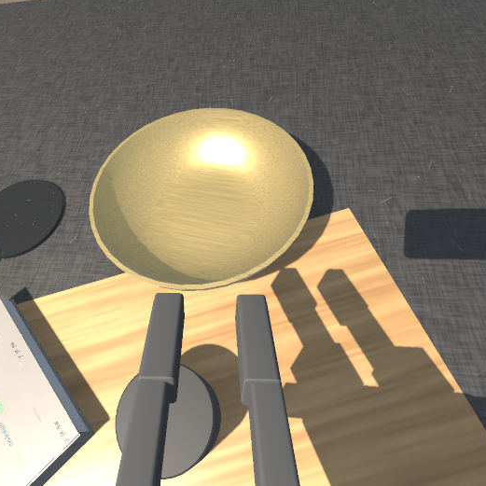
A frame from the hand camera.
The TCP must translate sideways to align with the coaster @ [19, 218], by eighteen centimetres left.
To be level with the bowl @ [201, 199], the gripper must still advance sixteen centimetres.
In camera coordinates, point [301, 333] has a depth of twenty-one centimetres.
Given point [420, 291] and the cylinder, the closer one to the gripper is the cylinder.
